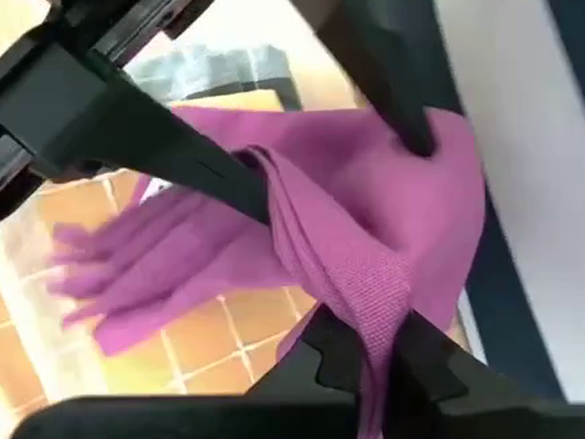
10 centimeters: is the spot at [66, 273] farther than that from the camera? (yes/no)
yes
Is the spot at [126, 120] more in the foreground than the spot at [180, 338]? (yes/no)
yes
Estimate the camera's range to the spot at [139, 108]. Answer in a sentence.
The spot at [139, 108] sits 10.6 centimeters from the camera.
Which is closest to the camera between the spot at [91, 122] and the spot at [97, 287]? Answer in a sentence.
Comparing how far the spot at [91, 122] and the spot at [97, 287] are from the camera, the nearer is the spot at [91, 122].
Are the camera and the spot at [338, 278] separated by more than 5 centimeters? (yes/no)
yes
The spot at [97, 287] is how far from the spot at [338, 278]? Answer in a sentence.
A straight line from the spot at [338, 278] to the spot at [97, 287] would be 18.4 centimeters long.
